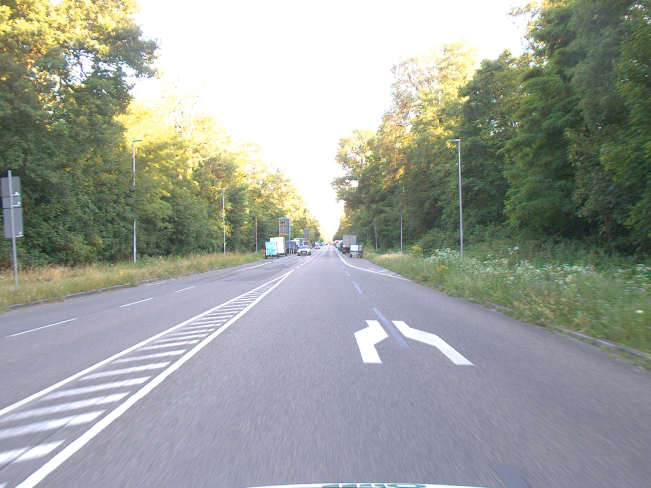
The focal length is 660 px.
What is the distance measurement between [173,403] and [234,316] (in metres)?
8.25

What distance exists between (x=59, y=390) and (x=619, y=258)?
19871 millimetres

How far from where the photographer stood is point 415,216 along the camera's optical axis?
76.1 m

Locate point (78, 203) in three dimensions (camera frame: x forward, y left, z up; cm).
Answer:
(3819, 1425, 223)

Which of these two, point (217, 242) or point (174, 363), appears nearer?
point (174, 363)

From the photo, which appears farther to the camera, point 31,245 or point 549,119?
point 31,245

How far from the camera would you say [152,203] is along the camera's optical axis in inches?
2175

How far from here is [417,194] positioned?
76.6 meters

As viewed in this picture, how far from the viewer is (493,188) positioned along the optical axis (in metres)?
48.8

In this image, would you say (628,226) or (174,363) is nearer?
(174,363)

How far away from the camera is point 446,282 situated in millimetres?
25255

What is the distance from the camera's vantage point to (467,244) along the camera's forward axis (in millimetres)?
51588

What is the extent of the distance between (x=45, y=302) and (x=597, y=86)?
20486 mm

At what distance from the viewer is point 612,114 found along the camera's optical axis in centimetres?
2326

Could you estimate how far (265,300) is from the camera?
63.1 ft

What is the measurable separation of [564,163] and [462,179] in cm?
2025

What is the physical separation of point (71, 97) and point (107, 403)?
27.3 metres

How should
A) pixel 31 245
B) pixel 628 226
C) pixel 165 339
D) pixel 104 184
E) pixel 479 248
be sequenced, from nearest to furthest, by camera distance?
pixel 165 339, pixel 628 226, pixel 31 245, pixel 104 184, pixel 479 248

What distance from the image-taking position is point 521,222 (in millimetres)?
34252

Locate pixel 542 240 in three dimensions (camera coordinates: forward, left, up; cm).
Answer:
(3198, -1062, 17)

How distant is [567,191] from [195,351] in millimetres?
23340

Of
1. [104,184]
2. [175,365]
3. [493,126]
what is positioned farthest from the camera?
[493,126]

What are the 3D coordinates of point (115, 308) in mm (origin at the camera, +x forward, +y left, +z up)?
(19144, 6070, -1766)
